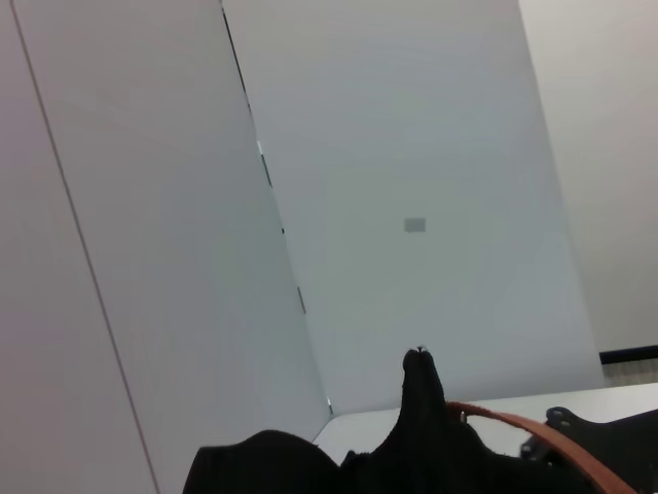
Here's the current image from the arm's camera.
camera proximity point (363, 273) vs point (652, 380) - Point (363, 273).
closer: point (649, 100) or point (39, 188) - Point (39, 188).
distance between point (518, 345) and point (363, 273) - 243 mm.
